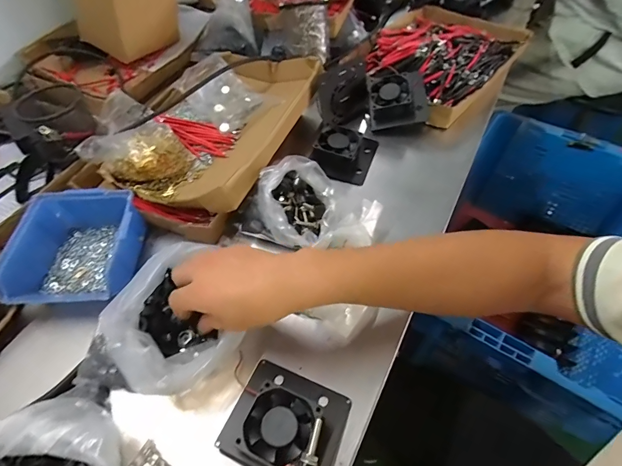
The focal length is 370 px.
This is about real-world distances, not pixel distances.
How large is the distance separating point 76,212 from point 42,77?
0.39 metres

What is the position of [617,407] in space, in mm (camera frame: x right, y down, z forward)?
(413, 236, 506)

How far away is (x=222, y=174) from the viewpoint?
1.554 feet

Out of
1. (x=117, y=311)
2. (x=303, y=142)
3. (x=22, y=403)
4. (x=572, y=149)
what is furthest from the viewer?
(x=572, y=149)

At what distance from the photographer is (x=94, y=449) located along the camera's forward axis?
279 mm

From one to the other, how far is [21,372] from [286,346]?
0.926 feet

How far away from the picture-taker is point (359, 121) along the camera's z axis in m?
0.62

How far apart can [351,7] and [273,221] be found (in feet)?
2.18

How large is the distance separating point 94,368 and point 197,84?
1.475 feet

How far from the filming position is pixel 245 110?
1.965 feet

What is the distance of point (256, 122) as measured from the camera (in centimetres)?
56.5

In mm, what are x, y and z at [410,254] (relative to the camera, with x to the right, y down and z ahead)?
(84, 19, 313)

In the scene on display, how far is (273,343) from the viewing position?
388mm

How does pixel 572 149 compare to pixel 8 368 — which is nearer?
pixel 8 368

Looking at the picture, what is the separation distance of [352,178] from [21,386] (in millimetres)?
459

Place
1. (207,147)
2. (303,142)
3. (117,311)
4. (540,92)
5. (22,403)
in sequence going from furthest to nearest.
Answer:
(540,92)
(303,142)
(207,147)
(22,403)
(117,311)

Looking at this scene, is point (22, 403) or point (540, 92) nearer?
point (22, 403)

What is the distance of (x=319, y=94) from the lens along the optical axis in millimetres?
558

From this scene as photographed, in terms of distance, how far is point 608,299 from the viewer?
0.28 meters

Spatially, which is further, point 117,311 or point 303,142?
point 303,142

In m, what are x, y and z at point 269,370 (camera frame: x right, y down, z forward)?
(-0.042, 0.139, 0.369)

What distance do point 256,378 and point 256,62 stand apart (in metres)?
0.52

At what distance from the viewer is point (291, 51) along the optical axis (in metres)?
0.67
